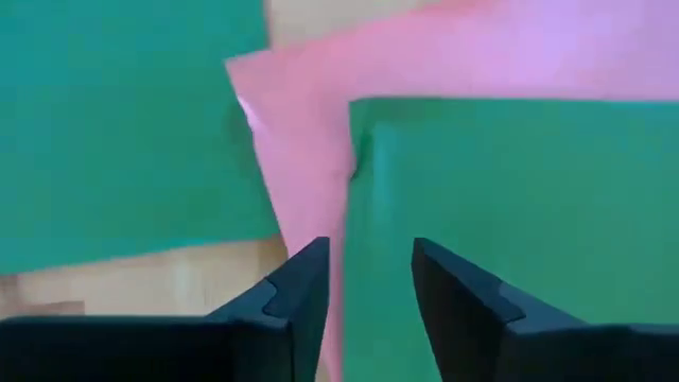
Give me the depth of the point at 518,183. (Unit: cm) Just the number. 14.1
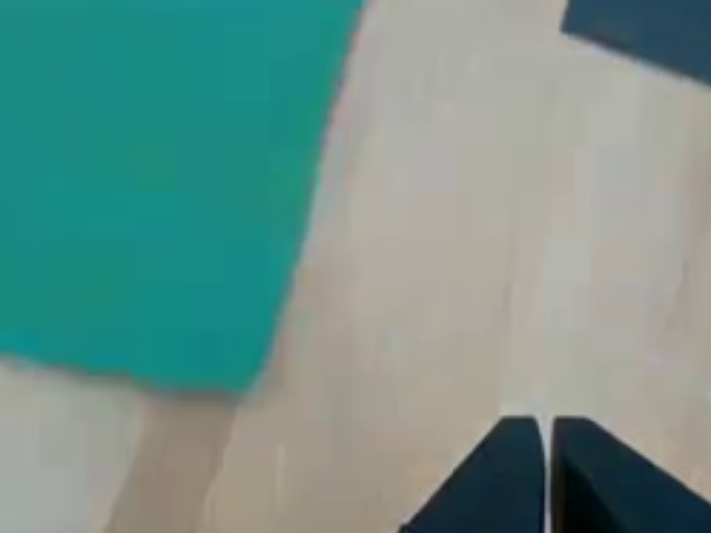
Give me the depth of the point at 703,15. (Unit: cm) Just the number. 18.3
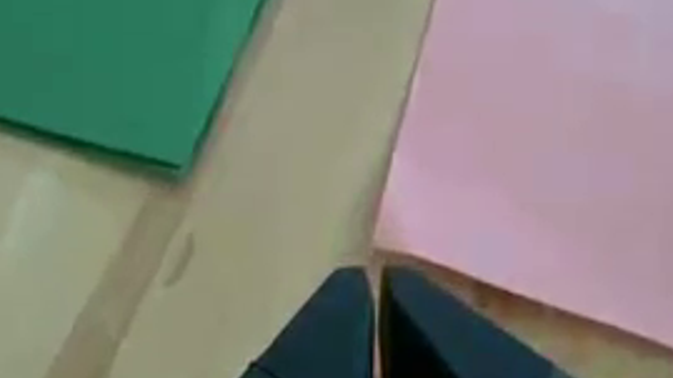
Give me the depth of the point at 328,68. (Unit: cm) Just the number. 28.7
